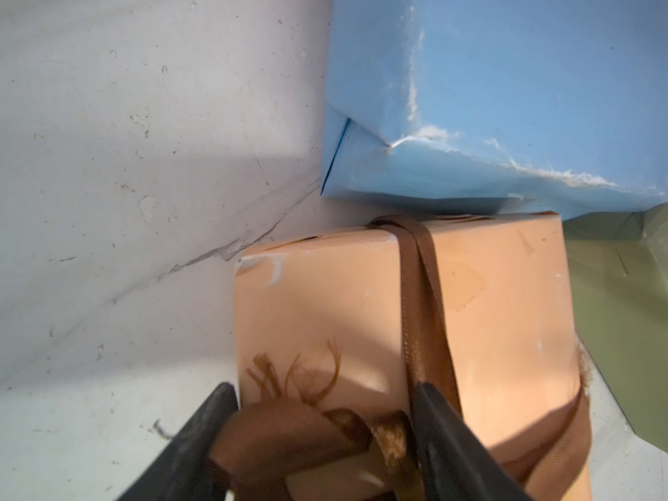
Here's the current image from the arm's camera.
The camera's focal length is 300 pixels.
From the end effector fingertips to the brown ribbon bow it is 22mm.
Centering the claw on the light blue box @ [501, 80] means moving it 55mm right and 85mm up.
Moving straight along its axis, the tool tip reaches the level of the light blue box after 44mm.
